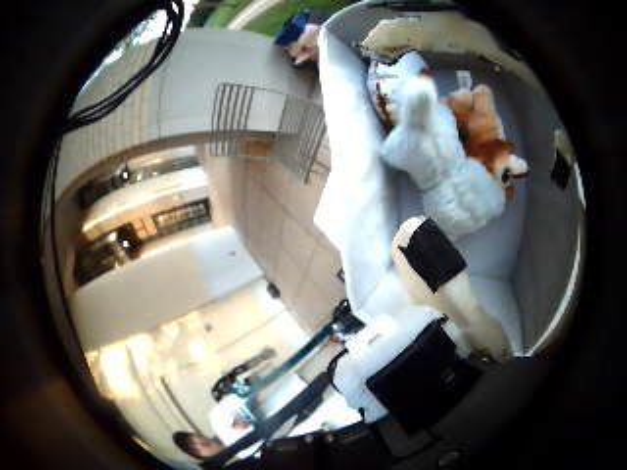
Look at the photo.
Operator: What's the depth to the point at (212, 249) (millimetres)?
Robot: Somewhere near 3260 mm.
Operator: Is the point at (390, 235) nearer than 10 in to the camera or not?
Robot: Yes.
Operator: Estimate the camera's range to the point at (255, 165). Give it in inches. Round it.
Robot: The depth is 81 in.
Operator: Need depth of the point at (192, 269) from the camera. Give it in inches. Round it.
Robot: The depth is 109 in.
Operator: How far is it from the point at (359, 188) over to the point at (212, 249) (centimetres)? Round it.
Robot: They're about 403 cm apart.
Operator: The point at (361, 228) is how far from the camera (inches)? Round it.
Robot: About 6 in.
